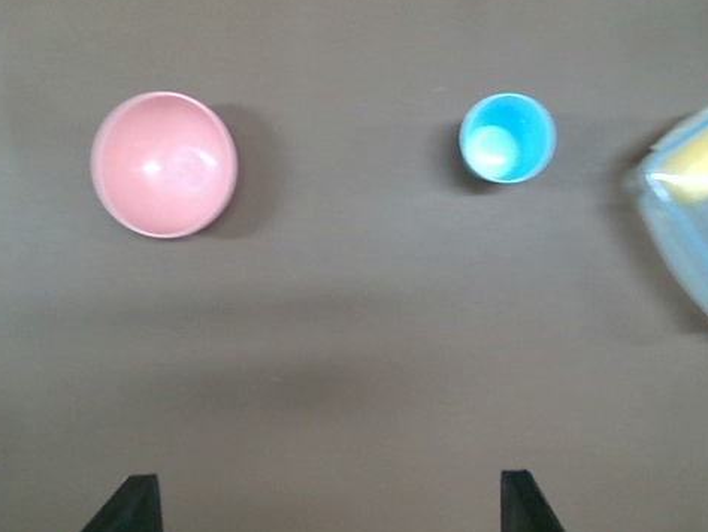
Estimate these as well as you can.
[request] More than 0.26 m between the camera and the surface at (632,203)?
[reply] Yep.
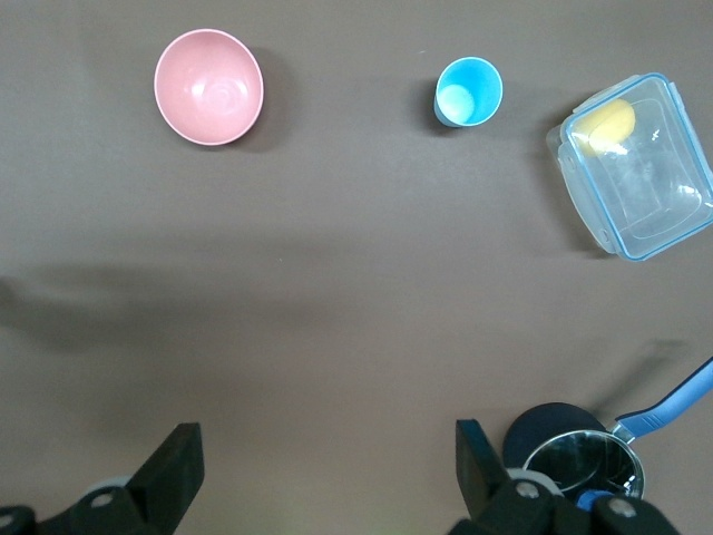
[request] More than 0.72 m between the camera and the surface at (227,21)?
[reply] Nope.
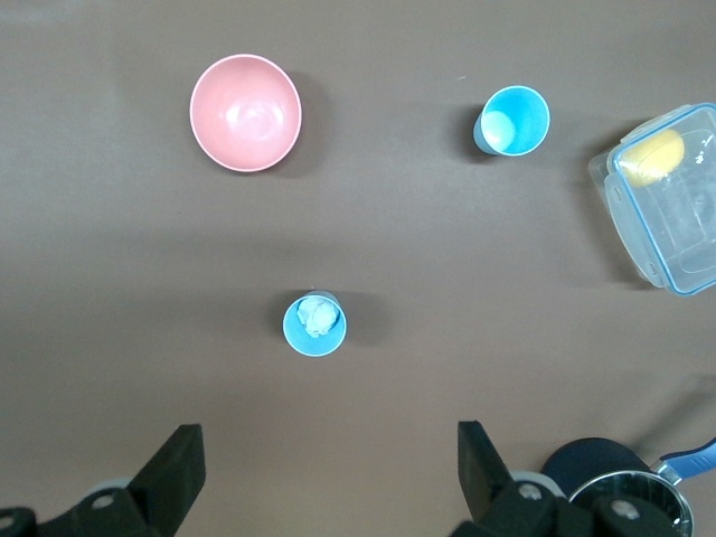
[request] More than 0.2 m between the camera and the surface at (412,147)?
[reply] Yep.
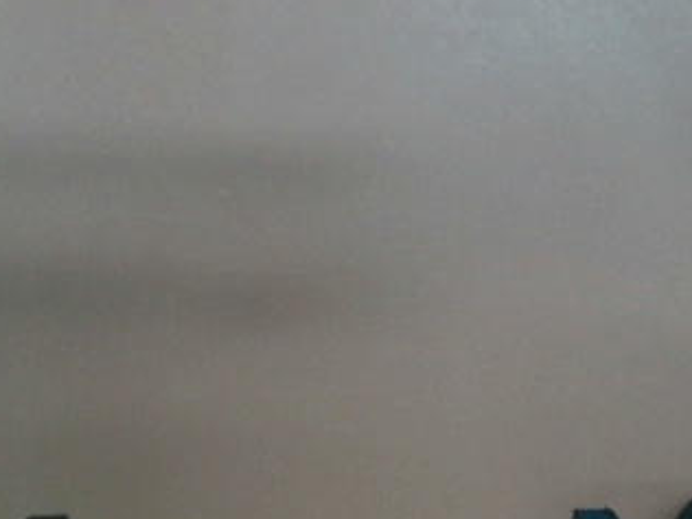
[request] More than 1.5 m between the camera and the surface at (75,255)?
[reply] Nope.
